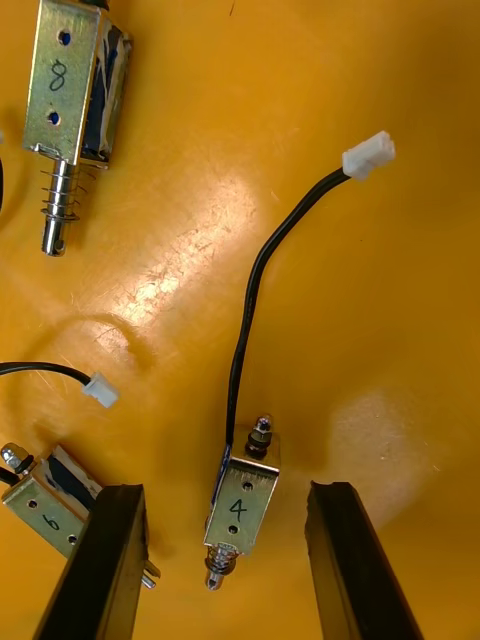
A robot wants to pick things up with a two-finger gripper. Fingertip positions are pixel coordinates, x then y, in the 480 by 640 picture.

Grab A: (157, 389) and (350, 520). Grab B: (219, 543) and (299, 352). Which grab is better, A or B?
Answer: A

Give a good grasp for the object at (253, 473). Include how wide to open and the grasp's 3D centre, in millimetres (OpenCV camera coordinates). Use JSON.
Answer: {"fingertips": [[173, 483], [299, 514]], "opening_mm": 38, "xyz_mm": [2, 55, 114]}

